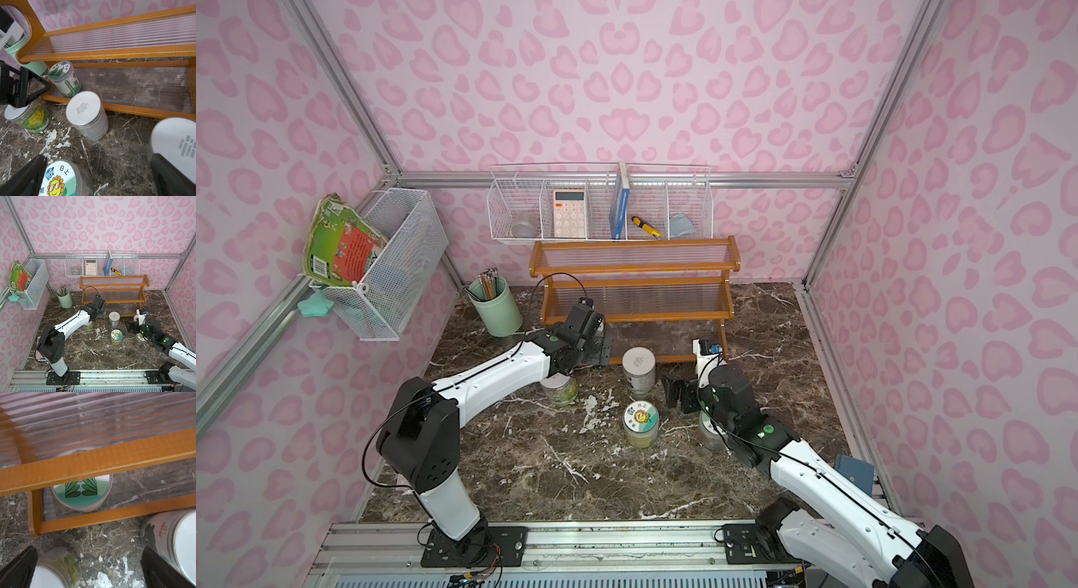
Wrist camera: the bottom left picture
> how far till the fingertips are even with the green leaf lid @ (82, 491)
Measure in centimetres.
5.9
